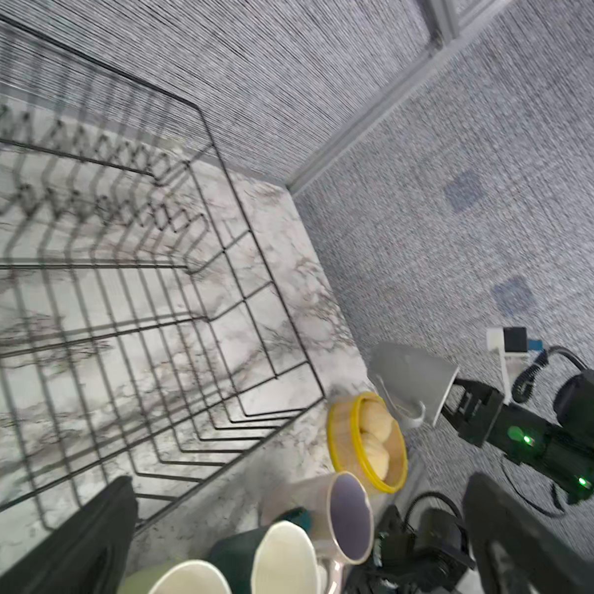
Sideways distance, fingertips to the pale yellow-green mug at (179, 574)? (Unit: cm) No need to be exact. left by 9
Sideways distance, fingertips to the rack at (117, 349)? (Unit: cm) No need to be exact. left by 20
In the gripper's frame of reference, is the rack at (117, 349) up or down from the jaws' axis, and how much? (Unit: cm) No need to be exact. down by 12
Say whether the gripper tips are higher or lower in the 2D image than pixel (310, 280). lower
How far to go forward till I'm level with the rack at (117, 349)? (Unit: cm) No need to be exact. 25
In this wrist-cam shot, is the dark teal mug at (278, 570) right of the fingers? nope
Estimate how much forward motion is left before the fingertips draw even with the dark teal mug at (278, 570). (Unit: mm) 118
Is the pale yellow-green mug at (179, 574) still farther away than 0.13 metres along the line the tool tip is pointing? nope
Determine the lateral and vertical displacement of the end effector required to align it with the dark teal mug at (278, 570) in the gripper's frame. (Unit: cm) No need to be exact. left by 2; down by 28
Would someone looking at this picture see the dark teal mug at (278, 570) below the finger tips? yep
